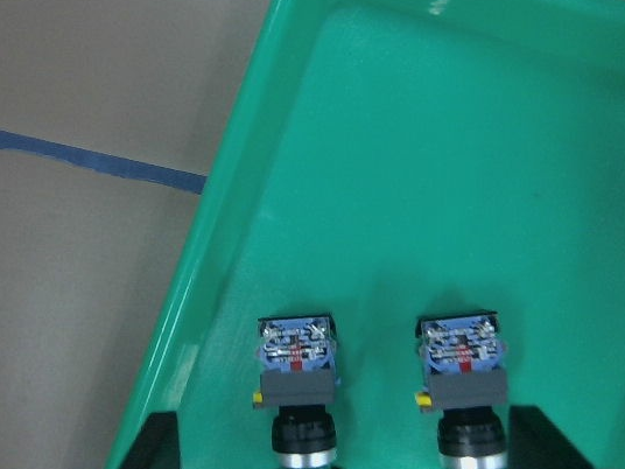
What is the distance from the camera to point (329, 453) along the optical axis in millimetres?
240

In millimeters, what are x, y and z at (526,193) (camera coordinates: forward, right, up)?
(261, 102, 20)

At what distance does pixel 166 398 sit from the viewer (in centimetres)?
25.7

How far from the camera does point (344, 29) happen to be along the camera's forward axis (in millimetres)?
269

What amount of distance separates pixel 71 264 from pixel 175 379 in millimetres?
82

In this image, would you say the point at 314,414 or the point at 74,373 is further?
the point at 74,373

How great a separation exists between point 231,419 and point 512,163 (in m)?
0.185

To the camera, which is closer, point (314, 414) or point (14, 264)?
point (314, 414)

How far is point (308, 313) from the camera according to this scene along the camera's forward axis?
267 mm

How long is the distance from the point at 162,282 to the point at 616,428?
227 millimetres

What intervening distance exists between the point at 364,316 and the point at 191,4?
0.599ft

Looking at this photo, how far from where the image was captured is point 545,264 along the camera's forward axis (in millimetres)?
259

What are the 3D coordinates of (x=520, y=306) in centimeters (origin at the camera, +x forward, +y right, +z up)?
(26.0, 9.9, -3.4)

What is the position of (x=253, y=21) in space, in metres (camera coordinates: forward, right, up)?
(0.276, -0.030, 0.109)

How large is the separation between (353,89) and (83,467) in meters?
0.234

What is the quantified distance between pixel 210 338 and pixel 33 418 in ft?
0.336

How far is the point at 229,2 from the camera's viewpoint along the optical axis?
0.277m

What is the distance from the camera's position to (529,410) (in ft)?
0.463

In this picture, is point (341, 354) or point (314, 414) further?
point (341, 354)

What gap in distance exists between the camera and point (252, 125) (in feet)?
0.826

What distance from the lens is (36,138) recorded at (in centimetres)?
28.1
